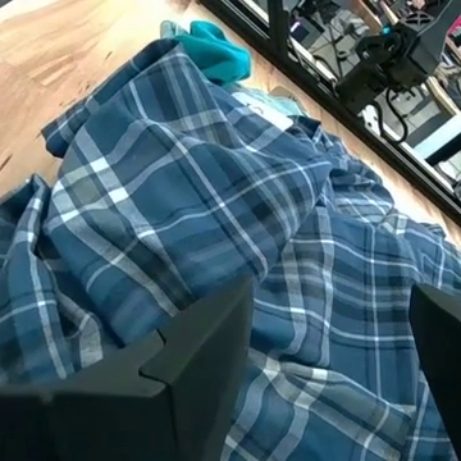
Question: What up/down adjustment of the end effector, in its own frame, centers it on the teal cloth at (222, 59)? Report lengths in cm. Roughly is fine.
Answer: It's 7 cm up.

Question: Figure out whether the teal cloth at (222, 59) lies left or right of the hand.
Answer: Easy: left.

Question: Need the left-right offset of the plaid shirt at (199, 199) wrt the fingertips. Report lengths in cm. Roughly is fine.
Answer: Should be 4 cm to the left.

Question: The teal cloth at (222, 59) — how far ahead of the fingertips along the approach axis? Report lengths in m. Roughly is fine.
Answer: 0.18 m ahead.

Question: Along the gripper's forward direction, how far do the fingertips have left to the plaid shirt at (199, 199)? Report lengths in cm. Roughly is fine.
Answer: 4 cm or so.

